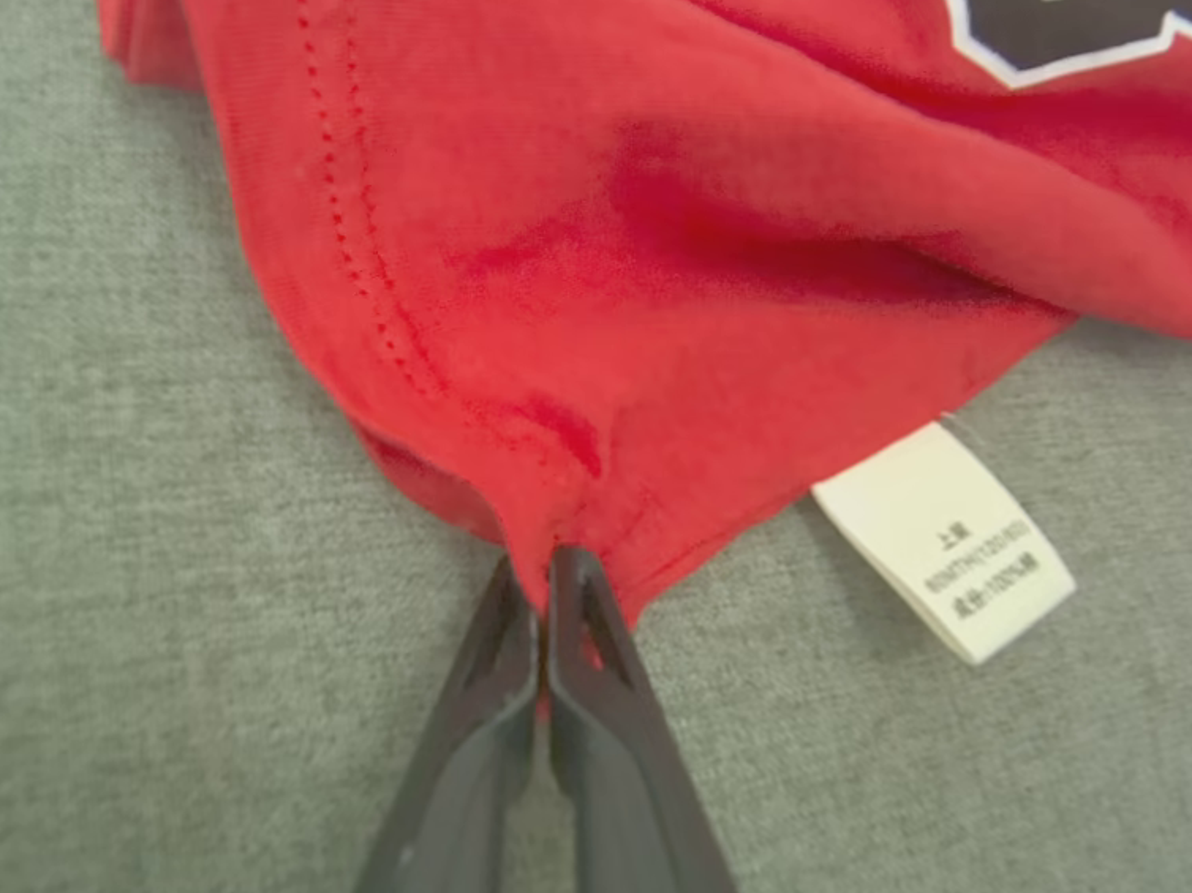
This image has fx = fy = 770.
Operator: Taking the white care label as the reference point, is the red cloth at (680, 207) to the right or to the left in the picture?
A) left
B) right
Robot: A
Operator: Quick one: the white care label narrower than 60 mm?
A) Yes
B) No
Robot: A
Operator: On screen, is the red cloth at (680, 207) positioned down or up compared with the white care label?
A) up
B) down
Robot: A
